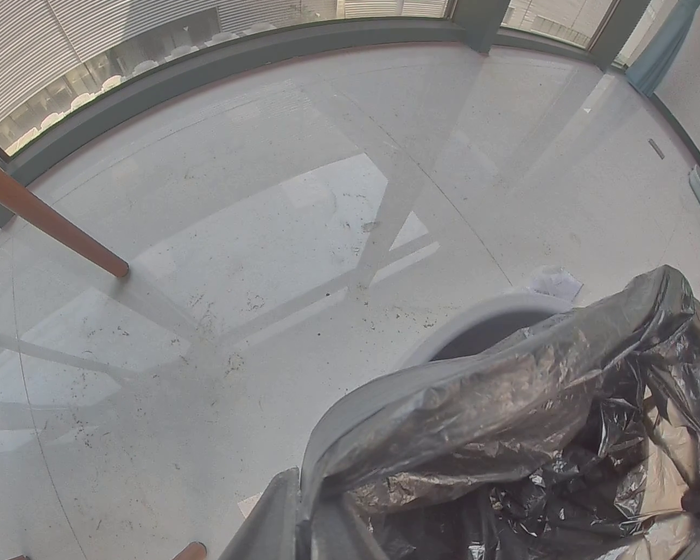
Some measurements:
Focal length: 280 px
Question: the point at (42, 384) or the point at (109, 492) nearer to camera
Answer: The point at (109, 492) is closer to the camera.

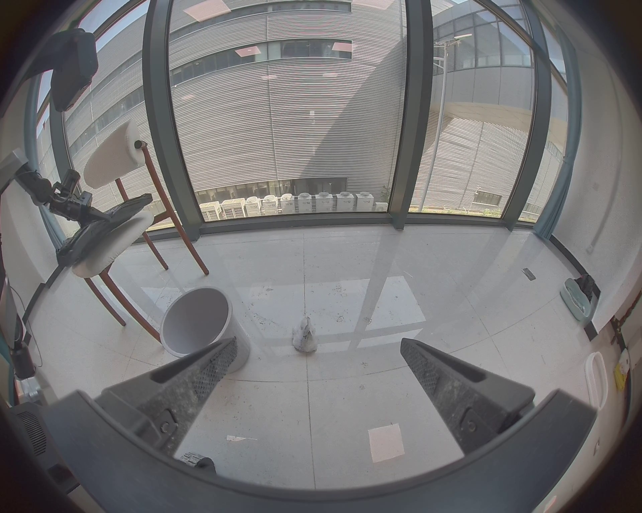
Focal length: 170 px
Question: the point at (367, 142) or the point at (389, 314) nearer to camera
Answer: The point at (389, 314) is closer to the camera.

